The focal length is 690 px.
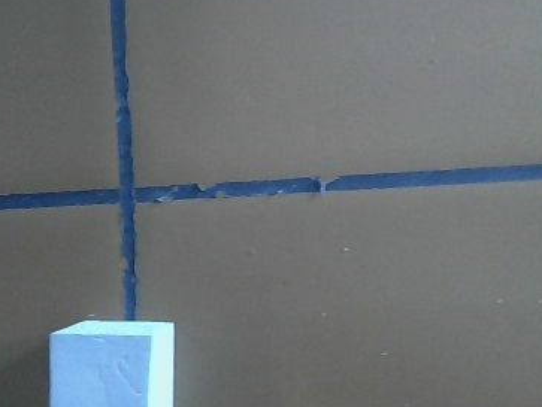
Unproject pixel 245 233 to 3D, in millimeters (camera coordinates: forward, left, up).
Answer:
(441, 16, -19)

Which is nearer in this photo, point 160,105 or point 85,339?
point 85,339

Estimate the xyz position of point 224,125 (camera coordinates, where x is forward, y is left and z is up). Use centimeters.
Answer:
(44.5, 3.0, 5.0)

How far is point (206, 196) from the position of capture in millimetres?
443

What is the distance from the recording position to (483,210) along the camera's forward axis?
437 millimetres

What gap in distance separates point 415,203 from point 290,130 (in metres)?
0.092

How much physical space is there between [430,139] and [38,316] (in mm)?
277

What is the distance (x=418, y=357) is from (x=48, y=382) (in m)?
0.237

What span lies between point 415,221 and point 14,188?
26.0 centimetres

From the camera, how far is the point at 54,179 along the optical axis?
44.7 cm

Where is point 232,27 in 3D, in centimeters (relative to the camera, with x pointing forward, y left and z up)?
(44.8, 2.5, 11.4)

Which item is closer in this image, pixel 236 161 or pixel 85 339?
pixel 85 339

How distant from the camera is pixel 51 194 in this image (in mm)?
447

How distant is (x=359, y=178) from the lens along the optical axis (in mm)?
441

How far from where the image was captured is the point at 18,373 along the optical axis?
1.451 feet

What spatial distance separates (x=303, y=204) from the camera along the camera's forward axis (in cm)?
44.1

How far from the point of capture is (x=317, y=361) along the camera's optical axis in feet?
1.431

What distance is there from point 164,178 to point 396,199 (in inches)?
5.85

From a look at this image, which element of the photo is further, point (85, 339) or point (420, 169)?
point (420, 169)

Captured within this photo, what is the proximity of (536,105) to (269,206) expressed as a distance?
0.590 feet

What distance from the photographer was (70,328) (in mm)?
404
